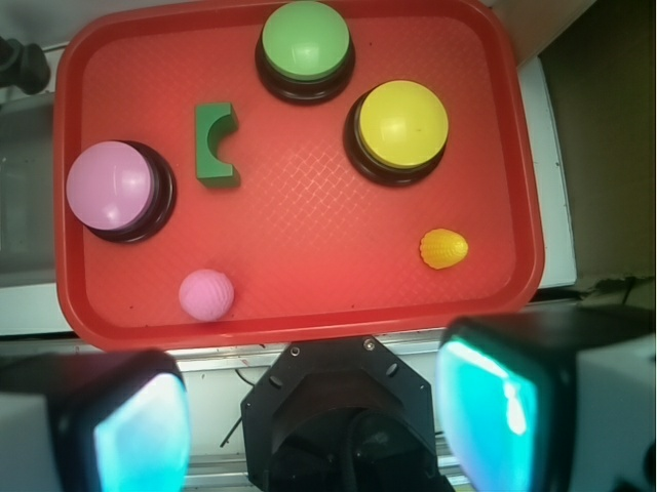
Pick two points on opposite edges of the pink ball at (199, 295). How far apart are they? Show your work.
True size ≈ 3.9 cm
Edges: (179, 295), (234, 295)
Size in the image = 234 - 179 = 55 px
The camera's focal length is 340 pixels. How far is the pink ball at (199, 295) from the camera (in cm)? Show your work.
Depth = focal length * true size / size in the image = 340 * 3.9 / 55 = 24.1 cm
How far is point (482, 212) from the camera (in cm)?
28.2
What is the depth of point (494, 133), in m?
0.287
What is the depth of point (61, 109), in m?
0.268
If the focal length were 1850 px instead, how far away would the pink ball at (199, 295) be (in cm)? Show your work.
Depth = focal length * true size / size in the image = 1850 * 3.9 / 55 = 131.2 cm
